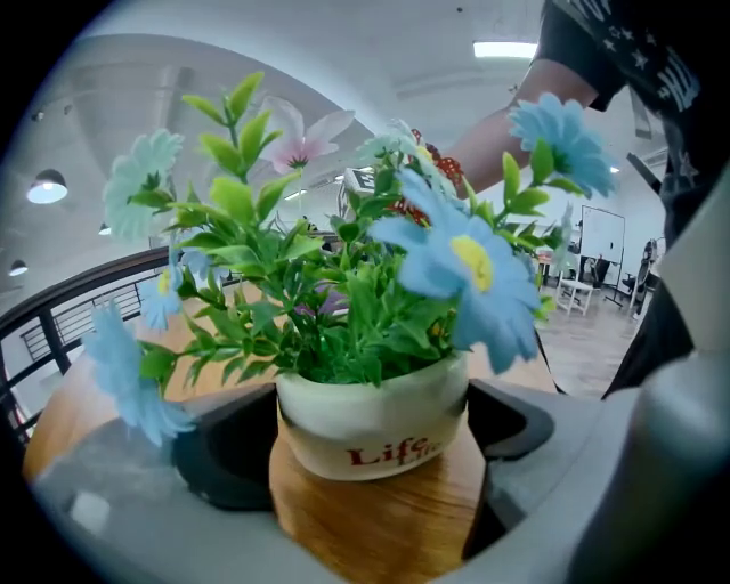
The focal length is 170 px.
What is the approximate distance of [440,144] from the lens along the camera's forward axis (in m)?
2.981

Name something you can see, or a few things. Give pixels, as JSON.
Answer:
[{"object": "white pot", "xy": [371, 416]}]
